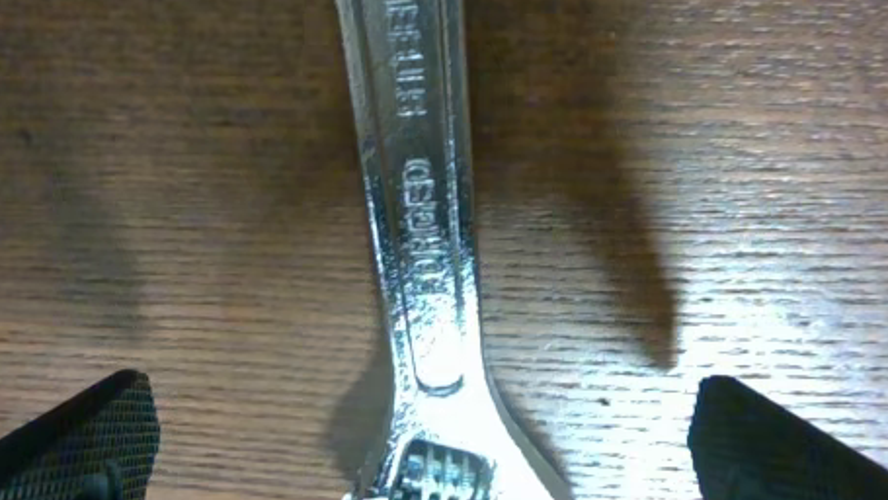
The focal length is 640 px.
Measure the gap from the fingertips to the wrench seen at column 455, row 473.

0.7 inches

